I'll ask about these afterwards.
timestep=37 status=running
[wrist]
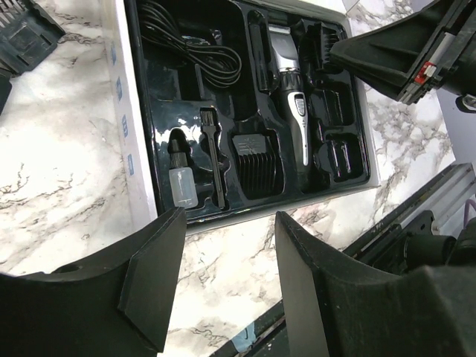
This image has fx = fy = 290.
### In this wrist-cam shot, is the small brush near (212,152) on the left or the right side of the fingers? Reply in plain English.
Left!

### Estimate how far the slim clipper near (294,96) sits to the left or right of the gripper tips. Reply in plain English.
Estimate: 0.062 m to the right.

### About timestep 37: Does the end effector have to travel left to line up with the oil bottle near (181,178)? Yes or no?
Yes

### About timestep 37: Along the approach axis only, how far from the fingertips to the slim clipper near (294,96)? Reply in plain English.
0.175 m more.

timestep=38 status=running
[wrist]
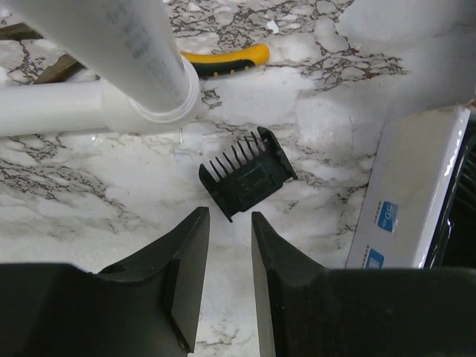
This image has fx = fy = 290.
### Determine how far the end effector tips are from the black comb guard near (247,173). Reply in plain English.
It's 0.040 m.

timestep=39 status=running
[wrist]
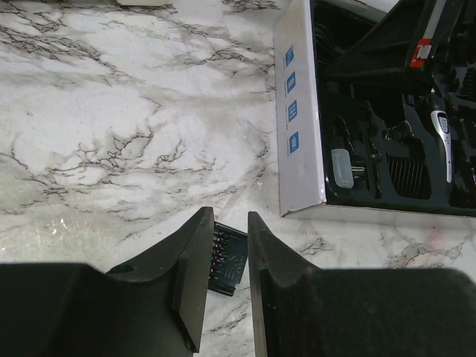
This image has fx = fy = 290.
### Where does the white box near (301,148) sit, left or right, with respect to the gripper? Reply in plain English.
right

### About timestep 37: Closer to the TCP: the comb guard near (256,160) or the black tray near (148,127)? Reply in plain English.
the black tray

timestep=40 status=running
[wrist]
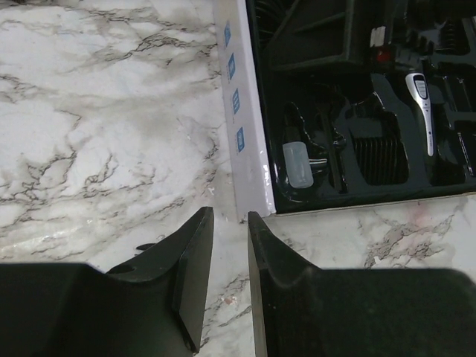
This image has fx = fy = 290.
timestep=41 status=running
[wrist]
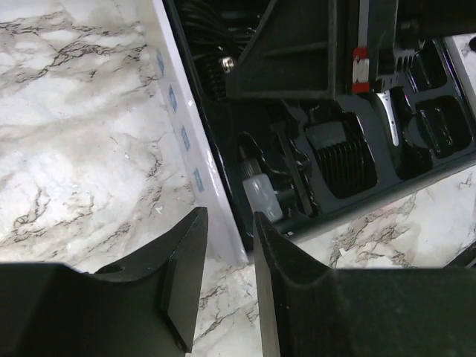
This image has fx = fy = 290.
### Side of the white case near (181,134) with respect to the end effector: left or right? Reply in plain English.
Easy: left.

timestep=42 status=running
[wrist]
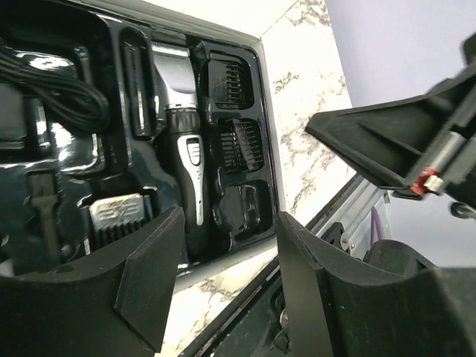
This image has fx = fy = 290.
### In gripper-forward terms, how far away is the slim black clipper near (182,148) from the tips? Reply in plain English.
Around 0.089 m forward.

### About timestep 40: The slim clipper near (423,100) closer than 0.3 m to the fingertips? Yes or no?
Yes

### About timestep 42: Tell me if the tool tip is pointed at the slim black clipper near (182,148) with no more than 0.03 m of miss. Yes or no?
No

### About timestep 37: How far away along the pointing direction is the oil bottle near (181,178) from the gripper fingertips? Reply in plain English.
About 0.056 m.

